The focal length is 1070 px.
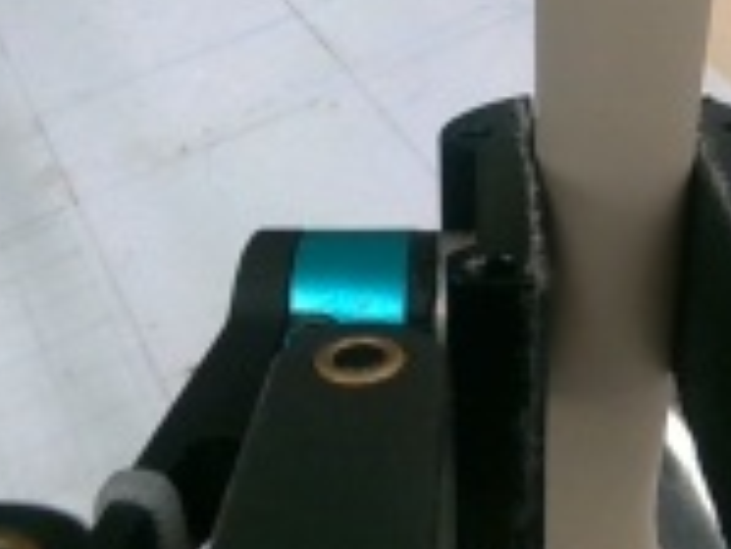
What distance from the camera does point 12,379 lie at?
38.3cm

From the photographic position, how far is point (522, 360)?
0.253 ft

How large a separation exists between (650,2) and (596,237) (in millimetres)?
22

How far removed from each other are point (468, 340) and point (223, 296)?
0.320m

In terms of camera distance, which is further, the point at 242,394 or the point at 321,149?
the point at 321,149

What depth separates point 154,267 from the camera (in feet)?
1.337

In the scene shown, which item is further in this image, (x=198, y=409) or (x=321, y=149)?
(x=321, y=149)

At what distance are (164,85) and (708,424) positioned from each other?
421 mm

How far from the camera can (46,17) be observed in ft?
1.734

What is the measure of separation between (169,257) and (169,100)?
9.5 cm

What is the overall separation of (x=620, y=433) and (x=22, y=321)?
1.093 feet

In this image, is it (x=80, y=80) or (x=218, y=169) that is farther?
(x=80, y=80)

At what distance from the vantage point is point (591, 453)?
4.02 inches

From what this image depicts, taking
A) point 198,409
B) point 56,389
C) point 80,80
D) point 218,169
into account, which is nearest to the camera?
point 198,409

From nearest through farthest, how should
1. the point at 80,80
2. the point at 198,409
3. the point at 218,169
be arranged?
the point at 198,409
the point at 218,169
the point at 80,80

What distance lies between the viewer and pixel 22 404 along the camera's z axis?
37.5cm

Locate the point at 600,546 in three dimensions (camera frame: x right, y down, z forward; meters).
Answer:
(0.024, 0.027, 0.107)

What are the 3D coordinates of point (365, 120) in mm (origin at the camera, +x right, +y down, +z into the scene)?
(1, -65, 447)

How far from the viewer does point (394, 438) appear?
6.2cm

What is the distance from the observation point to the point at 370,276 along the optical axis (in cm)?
8.4

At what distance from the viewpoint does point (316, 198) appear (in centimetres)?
42.0

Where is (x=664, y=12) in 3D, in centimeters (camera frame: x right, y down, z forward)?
(2.2, -1.9, 7.6)
